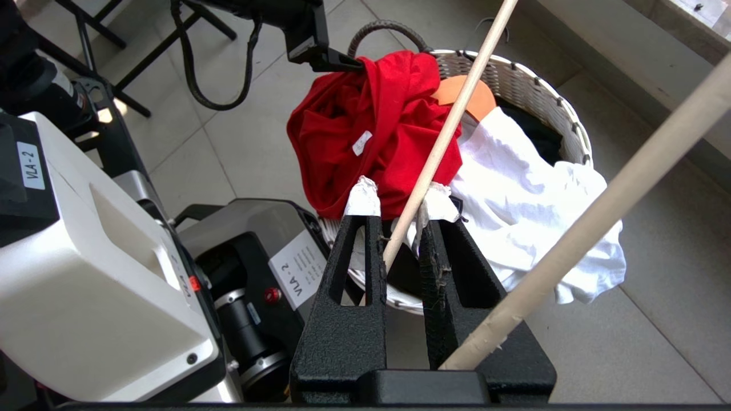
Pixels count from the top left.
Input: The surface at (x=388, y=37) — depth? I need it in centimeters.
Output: 101.7 centimeters
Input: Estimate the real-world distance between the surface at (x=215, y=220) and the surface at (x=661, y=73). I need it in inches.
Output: 32.7 inches
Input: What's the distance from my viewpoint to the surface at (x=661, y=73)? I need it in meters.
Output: 0.589 meters
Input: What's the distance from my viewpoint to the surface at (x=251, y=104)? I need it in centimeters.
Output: 116.3 centimeters
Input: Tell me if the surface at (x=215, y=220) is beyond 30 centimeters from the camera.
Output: Yes
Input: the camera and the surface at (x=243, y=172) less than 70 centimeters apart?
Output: No
